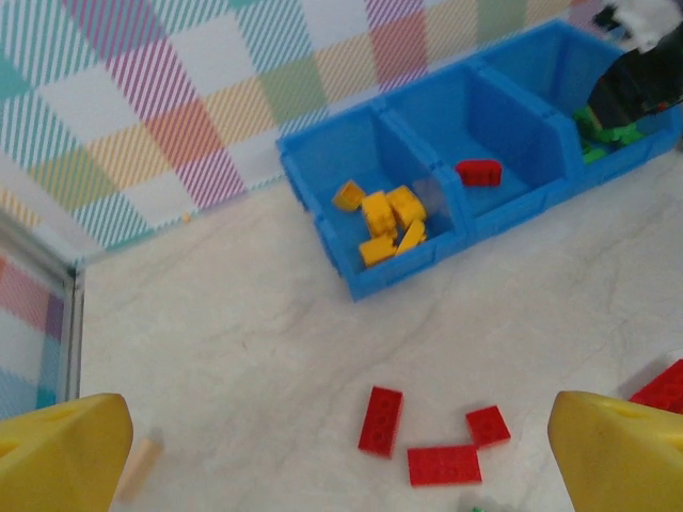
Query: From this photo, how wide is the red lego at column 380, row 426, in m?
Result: Looks like 0.03 m.
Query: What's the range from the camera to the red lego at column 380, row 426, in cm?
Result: It's 41 cm away.
